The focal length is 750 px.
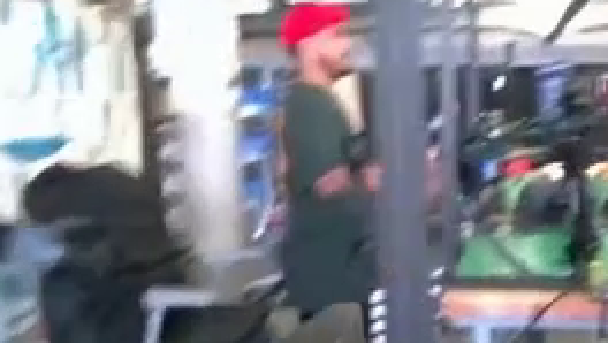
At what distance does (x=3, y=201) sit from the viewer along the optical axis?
2.533 m

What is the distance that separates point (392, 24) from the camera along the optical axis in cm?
60.5

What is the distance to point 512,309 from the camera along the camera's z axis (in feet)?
5.798

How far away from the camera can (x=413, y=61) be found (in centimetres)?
60.2

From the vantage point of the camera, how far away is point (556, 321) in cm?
169.2
